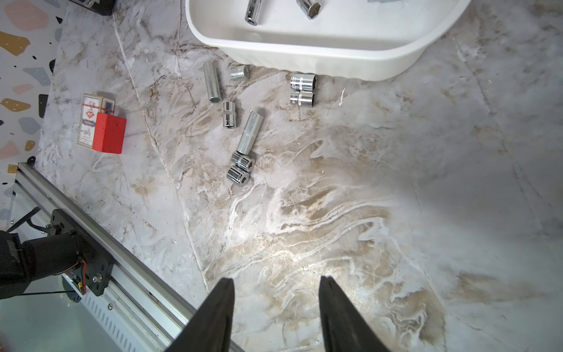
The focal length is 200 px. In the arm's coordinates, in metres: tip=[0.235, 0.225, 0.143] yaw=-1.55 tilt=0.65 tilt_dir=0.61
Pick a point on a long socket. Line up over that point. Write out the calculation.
Long socket: pixel (255, 120)
Where the gripper would land: (325, 232)
Error right in the picture ≈ -0.079 m
Error up in the picture ≈ 0.120 m
Picture right, in the arm's axes = (cos(yaw), sin(yaw)) = (cos(-1.55), sin(-1.55)) = (0.021, -1.000)
Picture up, in the arm's axes = (-sin(yaw), cos(yaw)) = (1.000, 0.021)
Move = error right · picture right + error up · picture up = -0.079 · (0.021, -1.000) + 0.120 · (1.000, 0.021) = (0.118, 0.082) m
Target = tip + move = (0.235, 0.225) + (0.118, 0.082) = (0.353, 0.307) m
Length of the move = √(0.118² + 0.082²) = 0.144 m
Lined up before moving (within 0.02 m)? 0.144 ≥ 0.02, so no
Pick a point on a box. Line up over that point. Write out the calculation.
Box: pixel (110, 125)
Where the gripper would land: (325, 232)
Error right in the picture ≈ -0.341 m
Error up in the picture ≈ 0.137 m
Picture right, in the arm's axes = (cos(yaw), sin(yaw)) = (cos(-1.55), sin(-1.55)) = (0.021, -1.000)
Picture up, in the arm's axes = (-sin(yaw), cos(yaw)) = (1.000, 0.021)
Move = error right · picture right + error up · picture up = -0.341 · (0.021, -1.000) + 0.137 · (1.000, 0.021) = (0.130, 0.344) m
Target = tip + move = (0.235, 0.225) + (0.130, 0.344) = (0.365, 0.569) m
Length of the move = √(0.130² + 0.344²) = 0.368 m
Lined up before moving (within 0.02 m)? 0.368 ≥ 0.02, so no
